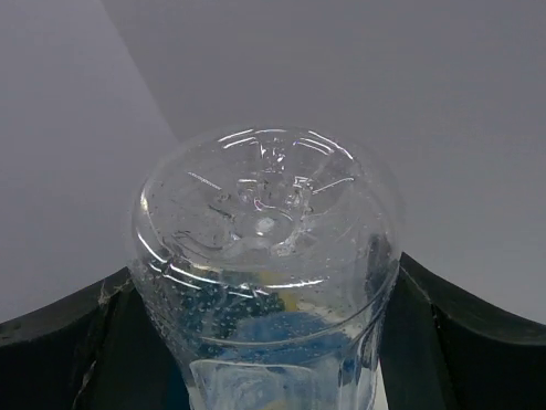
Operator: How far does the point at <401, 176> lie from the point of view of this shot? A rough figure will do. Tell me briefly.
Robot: I'd say 54 cm.
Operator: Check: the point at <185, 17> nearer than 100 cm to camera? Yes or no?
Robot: yes
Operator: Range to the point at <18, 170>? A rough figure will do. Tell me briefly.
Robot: It's about 59 cm away.
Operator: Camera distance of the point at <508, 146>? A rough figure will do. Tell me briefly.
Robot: It's 43 cm away.
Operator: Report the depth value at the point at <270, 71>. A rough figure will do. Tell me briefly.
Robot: Maybe 55 cm.
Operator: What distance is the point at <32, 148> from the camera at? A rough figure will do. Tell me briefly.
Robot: Estimated at 59 cm.
